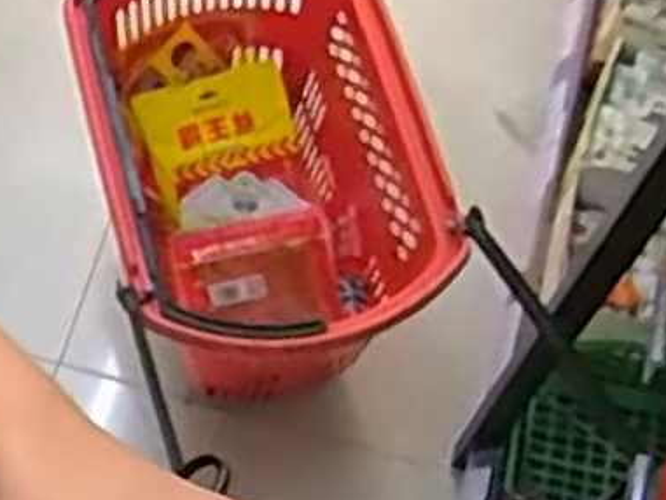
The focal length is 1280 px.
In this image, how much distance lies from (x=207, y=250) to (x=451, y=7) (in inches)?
24.53

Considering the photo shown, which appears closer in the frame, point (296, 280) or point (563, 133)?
point (296, 280)

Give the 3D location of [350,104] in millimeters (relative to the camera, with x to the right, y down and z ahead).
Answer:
(17, -156, 1385)

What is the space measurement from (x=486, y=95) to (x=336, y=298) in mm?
446

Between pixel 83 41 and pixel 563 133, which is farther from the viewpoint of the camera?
pixel 563 133

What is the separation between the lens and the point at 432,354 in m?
1.841

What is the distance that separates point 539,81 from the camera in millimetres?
1671

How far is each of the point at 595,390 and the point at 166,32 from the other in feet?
2.042

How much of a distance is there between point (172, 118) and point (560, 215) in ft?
1.463

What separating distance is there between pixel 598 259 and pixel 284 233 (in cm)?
48.6

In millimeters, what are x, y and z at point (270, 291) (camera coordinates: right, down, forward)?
(-71, 46, 1441)

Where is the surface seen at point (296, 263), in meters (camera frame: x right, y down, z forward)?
(-0.042, 0.015, 1.449)

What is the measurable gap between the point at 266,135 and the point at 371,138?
186 mm

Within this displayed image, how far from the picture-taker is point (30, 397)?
310 mm

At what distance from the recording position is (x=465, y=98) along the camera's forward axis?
1.765 meters

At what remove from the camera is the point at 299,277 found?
1.446 meters

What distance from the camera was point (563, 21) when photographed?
66.06 inches

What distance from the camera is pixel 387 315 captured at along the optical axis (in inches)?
46.33

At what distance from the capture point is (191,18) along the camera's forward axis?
1463 mm

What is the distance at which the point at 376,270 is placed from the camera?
1.421m

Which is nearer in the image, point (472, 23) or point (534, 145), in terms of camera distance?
point (534, 145)

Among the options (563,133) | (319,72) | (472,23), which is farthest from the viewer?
(472,23)

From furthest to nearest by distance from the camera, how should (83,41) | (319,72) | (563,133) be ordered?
(563,133)
(319,72)
(83,41)
